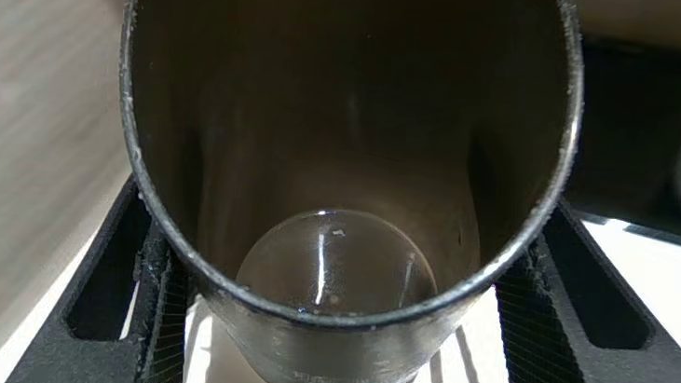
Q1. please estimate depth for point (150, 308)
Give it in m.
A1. 0.078

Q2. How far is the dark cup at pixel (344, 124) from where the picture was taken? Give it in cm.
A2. 12.5

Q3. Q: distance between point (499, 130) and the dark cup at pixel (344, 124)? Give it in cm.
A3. 4.0

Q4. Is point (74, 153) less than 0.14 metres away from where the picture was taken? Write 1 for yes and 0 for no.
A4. 0

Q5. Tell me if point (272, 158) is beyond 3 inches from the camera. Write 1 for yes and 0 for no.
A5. 1

